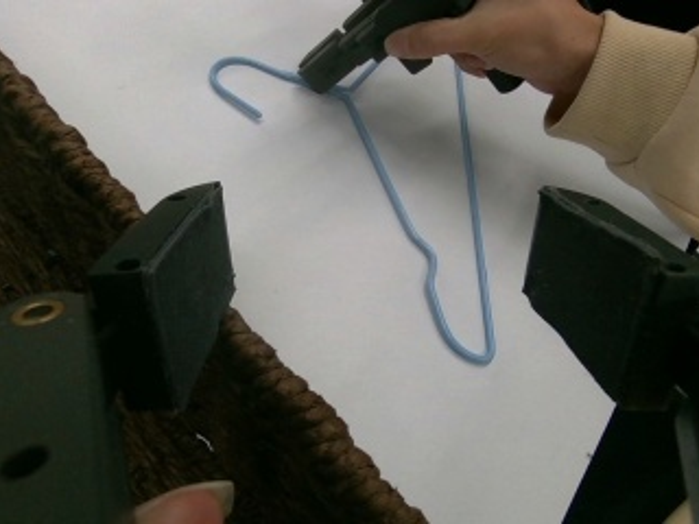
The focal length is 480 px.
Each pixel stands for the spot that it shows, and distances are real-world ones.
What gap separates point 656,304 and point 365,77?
346 millimetres

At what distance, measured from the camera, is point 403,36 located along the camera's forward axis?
281 millimetres

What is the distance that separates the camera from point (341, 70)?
32.7 cm

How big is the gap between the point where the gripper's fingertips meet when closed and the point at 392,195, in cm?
21.6

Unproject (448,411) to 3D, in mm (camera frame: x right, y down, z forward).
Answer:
(52, 78, 247)

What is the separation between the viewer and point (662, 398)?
0.08 metres

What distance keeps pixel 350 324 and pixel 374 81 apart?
219 mm

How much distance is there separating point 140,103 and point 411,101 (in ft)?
0.67

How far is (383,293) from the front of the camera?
0.28 meters

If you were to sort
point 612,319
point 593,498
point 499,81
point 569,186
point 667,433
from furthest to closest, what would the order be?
1. point 569,186
2. point 499,81
3. point 667,433
4. point 593,498
5. point 612,319

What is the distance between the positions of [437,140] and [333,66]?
0.324ft

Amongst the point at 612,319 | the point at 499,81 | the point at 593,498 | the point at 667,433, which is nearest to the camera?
the point at 612,319

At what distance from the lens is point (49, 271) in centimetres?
21.7

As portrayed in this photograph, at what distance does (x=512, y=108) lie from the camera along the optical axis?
1.400ft

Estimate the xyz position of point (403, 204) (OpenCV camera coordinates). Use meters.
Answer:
(0.036, -0.039, 0.318)

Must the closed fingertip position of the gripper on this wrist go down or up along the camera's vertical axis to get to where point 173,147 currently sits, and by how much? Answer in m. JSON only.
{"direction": "up", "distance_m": 0.064}

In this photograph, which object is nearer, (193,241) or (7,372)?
(7,372)

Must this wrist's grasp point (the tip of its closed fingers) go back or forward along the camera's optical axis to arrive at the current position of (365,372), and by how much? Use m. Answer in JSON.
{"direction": "forward", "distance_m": 0.137}

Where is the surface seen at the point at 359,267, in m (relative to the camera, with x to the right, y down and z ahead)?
(0.006, 0.003, 0.279)

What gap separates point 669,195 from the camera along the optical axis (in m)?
0.30

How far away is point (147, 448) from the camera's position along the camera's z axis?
192mm

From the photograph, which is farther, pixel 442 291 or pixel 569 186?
pixel 569 186

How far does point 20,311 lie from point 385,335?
202mm

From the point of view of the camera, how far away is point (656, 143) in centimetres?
29.2

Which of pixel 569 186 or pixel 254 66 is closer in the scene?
pixel 254 66

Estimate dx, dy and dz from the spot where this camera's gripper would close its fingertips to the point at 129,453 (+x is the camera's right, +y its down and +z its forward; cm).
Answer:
(-9.4, 8.1, 8.2)

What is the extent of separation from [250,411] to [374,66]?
34.0 centimetres
